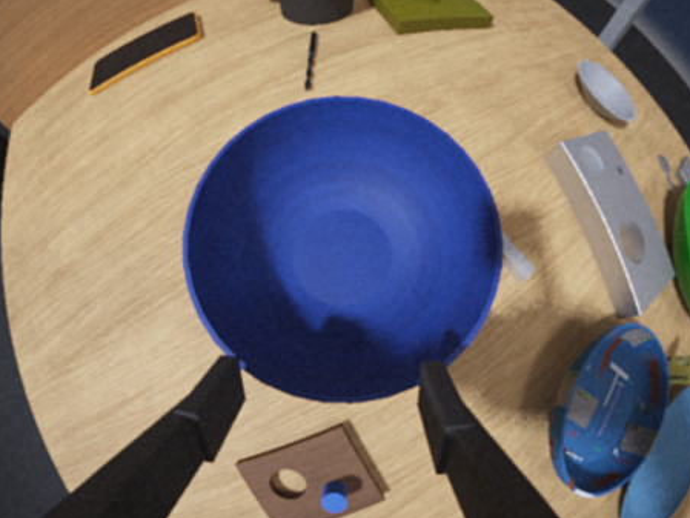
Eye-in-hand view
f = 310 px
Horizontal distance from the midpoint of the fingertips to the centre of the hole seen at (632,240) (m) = 0.246
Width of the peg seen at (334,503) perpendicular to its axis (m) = 0.014
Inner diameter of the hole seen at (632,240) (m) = 0.039
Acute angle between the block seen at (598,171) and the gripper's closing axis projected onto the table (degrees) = 69
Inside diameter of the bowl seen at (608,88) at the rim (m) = 0.084
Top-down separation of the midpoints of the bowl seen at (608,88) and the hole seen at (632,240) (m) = 0.190
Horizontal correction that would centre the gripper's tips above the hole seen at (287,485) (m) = 0.082
